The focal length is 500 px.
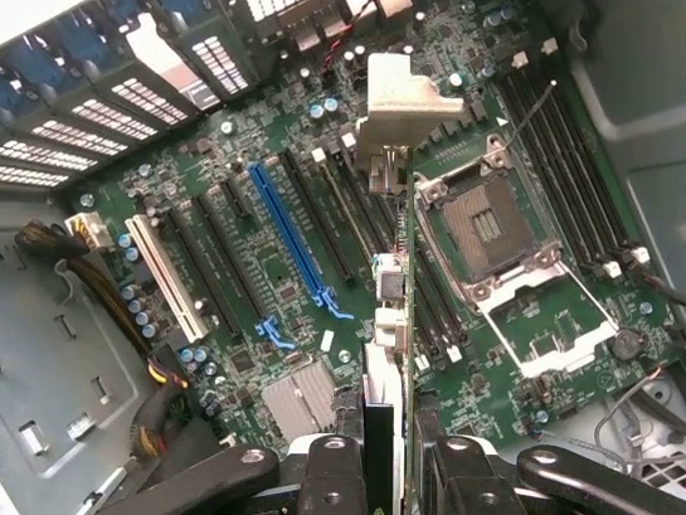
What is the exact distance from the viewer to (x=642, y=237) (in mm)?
320

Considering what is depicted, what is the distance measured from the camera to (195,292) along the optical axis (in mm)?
321

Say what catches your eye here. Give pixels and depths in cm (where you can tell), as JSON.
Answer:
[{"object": "CPU socket", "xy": [491, 226], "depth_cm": 31.9}, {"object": "gpu", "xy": [390, 331]}, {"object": "motherboard", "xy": [258, 145], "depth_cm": 31.7}]

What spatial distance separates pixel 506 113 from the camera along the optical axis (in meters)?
0.316

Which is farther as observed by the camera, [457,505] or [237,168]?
[237,168]

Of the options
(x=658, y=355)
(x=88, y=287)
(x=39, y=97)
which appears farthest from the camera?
(x=658, y=355)

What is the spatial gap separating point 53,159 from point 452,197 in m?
0.230

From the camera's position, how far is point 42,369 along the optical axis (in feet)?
0.768

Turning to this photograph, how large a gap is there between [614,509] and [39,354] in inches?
9.65

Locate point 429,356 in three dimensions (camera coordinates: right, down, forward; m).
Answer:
(0.056, 0.064, 0.317)

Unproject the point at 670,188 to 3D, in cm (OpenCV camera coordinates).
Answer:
(18.8, -4.0, 27.7)

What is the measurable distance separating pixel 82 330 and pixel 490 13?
1.018ft

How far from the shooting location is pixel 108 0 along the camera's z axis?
0.638ft

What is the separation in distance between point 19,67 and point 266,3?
0.404 feet

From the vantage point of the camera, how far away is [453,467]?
0.101 meters

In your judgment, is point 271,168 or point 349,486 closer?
point 349,486

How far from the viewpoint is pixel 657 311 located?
12.86 inches

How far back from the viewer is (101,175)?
318mm
